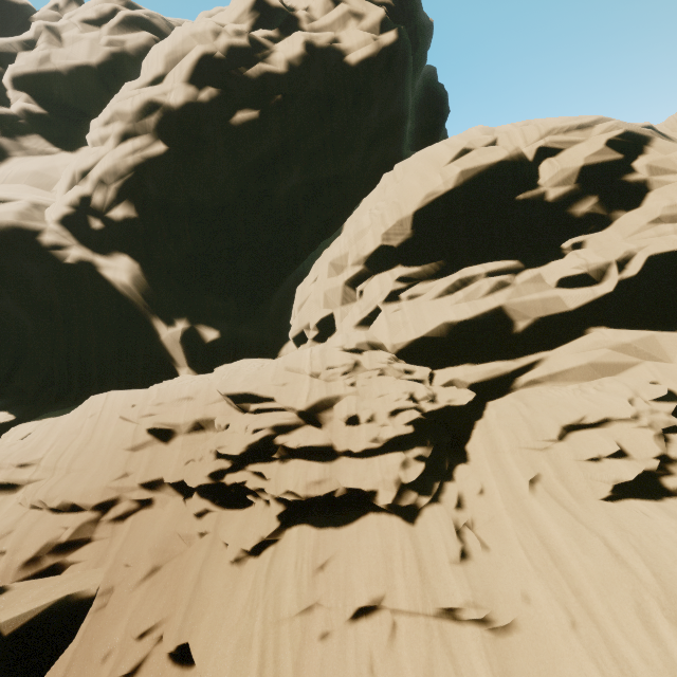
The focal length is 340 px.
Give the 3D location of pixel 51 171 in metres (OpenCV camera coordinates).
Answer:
(-25.16, -14.60, 29.66)

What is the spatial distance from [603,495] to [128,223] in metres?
28.5

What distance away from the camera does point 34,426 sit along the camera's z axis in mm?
17828

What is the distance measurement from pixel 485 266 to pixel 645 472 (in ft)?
27.2

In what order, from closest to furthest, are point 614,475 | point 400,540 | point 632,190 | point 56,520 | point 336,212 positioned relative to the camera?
1. point 400,540
2. point 614,475
3. point 56,520
4. point 632,190
5. point 336,212

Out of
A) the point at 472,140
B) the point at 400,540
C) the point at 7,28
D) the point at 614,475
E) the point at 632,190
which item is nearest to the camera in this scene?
the point at 400,540

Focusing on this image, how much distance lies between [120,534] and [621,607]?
13.2 m

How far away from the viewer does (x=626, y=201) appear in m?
13.6

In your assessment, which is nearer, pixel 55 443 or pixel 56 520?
pixel 56 520

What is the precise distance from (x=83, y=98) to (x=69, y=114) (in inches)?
110

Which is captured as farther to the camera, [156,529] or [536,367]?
[536,367]

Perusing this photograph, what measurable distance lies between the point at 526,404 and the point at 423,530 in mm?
5546

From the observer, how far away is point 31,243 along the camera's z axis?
70.6 ft

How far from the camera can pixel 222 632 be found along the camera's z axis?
7.12m

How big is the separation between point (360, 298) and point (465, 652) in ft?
40.8

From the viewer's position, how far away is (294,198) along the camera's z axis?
2816cm

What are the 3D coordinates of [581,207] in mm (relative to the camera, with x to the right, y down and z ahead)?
(9945, -5352, 13867)

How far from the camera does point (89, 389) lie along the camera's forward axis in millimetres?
21516

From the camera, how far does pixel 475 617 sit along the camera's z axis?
6480 millimetres

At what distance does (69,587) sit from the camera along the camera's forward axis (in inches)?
220

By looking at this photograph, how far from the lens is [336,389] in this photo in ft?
39.0

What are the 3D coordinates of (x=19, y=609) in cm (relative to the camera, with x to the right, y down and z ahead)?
(-462, 393, 490)

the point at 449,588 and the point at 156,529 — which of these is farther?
the point at 156,529
